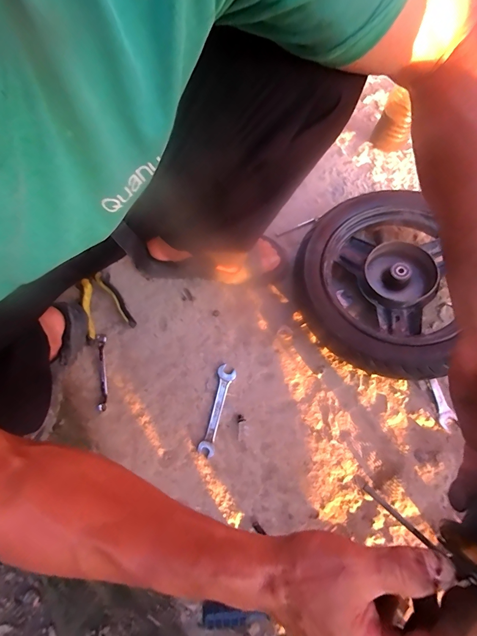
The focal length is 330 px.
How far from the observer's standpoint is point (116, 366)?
588mm

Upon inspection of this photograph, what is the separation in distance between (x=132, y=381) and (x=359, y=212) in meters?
0.525

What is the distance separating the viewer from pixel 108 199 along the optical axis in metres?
0.253

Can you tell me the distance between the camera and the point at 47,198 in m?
0.222

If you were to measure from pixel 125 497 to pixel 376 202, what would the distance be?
2.049 ft

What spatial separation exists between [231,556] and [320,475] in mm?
330

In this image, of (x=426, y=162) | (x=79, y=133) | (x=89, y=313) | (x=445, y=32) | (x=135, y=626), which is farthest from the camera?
(x=89, y=313)

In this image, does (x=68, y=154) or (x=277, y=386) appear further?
(x=277, y=386)

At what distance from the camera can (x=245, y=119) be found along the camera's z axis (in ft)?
1.119

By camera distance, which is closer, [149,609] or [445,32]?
[445,32]

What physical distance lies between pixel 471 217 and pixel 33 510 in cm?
38.8

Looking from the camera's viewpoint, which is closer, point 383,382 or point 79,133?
point 79,133

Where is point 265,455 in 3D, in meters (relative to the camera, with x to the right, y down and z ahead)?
(0.045, 0.224, 0.531)

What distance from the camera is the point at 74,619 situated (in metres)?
0.463

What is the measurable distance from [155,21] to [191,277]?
478 millimetres

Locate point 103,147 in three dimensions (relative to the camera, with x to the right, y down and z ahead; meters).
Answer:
(-0.090, -0.114, 0.217)

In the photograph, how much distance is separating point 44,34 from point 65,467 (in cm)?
29.3

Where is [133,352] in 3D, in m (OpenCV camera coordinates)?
(-0.193, 0.063, 0.599)

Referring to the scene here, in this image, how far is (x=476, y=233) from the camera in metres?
0.239

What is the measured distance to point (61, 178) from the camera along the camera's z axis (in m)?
0.218

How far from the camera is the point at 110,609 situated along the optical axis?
46.5cm

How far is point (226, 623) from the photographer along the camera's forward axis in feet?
1.429

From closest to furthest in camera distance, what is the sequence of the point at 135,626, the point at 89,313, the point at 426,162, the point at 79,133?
the point at 79,133, the point at 426,162, the point at 135,626, the point at 89,313
